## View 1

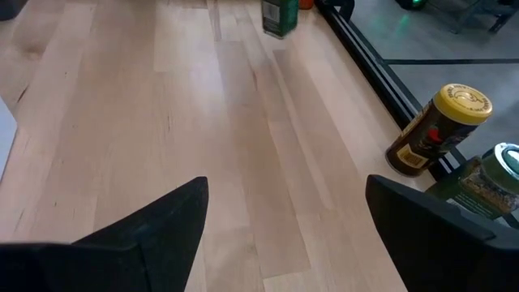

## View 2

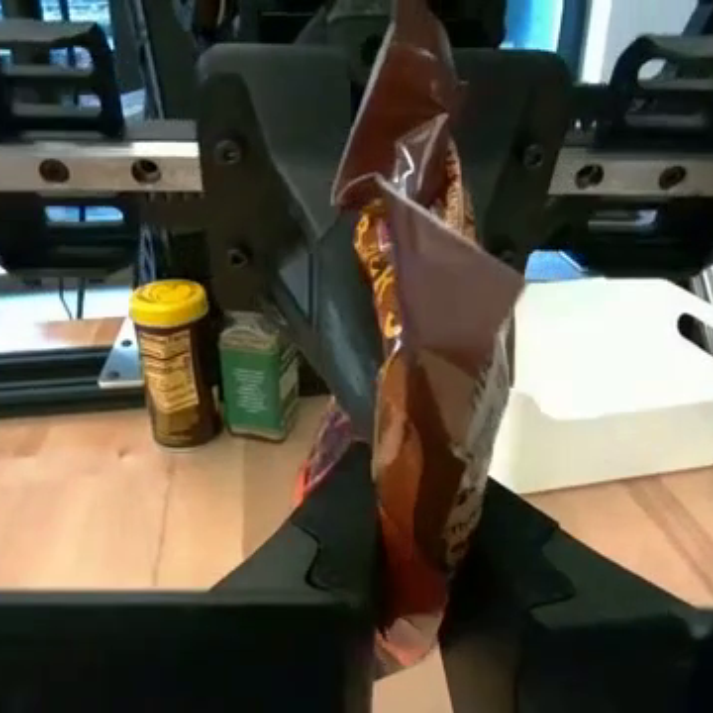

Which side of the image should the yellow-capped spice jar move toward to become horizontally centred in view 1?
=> left
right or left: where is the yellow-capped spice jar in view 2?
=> left
